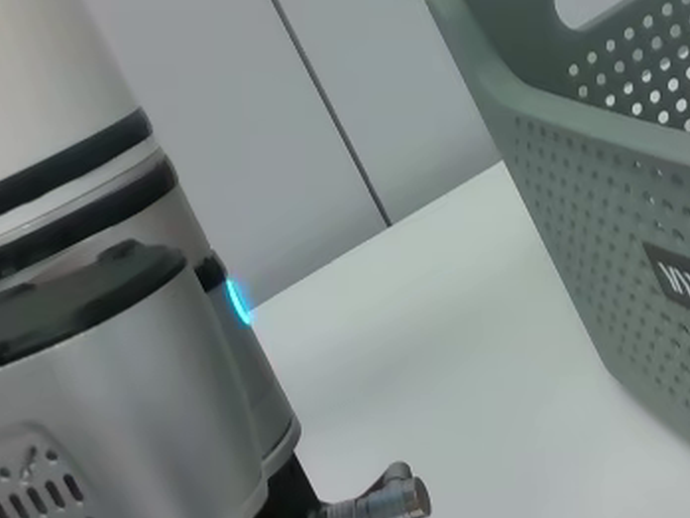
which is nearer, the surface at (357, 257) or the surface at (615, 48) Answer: The surface at (615, 48)
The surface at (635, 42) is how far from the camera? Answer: 50.2 cm
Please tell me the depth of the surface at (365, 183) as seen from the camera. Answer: 78.4 cm
